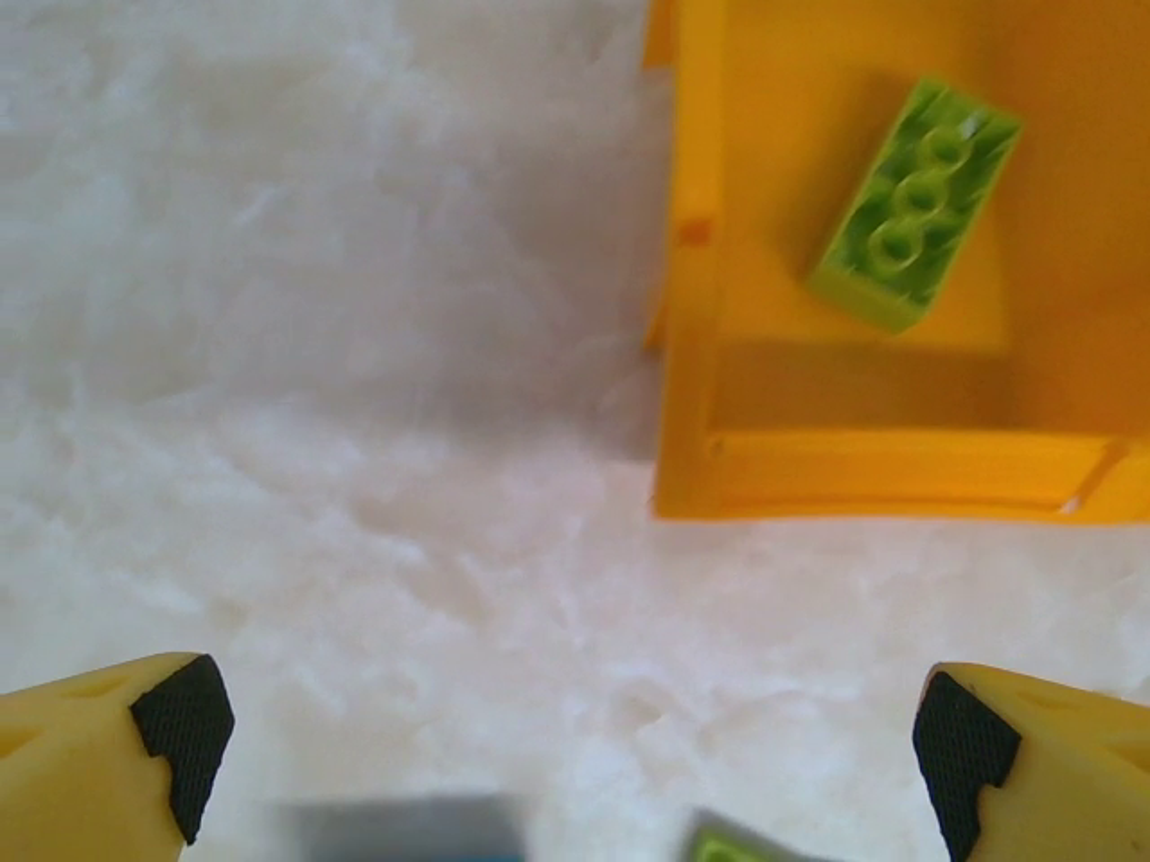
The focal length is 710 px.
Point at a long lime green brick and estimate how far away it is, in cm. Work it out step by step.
Location: (904, 228)
Edge pixels: (857, 316), (973, 99)
Size in pixels = sqrt((973 - 857)^2 + (316 - 99)^2) = 246 px
True size ≈ 6.7 cm
Depth = focal length * true size / size in pixels = 710 * 6.7 / 246 = 19.3 cm
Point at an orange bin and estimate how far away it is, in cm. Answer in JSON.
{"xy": [1003, 408], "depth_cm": 20.6}
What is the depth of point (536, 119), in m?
0.22
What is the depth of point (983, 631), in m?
0.20
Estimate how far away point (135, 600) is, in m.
0.21
